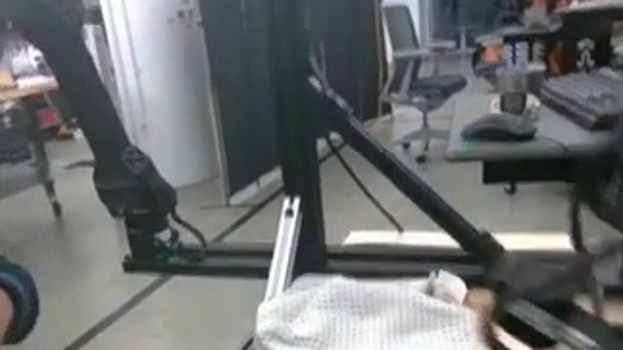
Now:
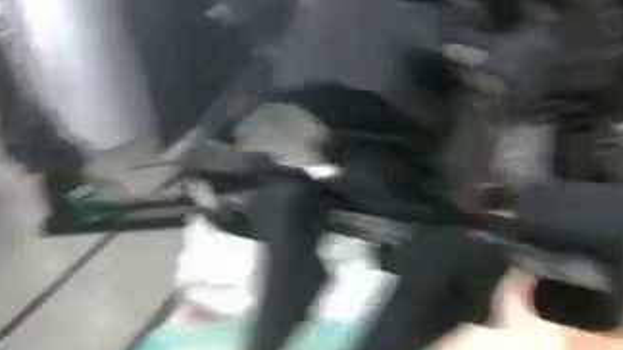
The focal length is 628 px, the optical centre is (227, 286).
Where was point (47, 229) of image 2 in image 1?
[124, 266]
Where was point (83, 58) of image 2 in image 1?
[164, 101]
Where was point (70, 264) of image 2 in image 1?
[129, 298]
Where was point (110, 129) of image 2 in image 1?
[183, 170]
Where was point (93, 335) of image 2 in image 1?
out of view
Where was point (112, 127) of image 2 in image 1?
[185, 168]
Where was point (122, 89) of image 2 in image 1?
[197, 132]
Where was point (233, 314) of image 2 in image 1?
out of view
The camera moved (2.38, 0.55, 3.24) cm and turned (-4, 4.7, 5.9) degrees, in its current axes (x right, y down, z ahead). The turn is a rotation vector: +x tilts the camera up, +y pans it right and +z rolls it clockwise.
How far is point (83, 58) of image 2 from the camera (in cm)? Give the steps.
In image 1: (164, 101)
Lens distortion: small
Corrected for the turn = (164, 101) rotated by (4, -4.7, -5.9) degrees = (88, 60)
Shift in x = 88 - 83 = 5 px, too small to triangulate
Depth by eye ~ 403.5 cm
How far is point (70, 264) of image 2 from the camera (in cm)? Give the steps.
In image 1: (129, 298)
Lens distortion: small
Corrected for the turn = (129, 298) rotated by (4, -4.7, -5.9) degrees = (75, 267)
Shift in x = 75 - 70 = 5 px, too small to triangulate
Depth by eye ~ 295.3 cm
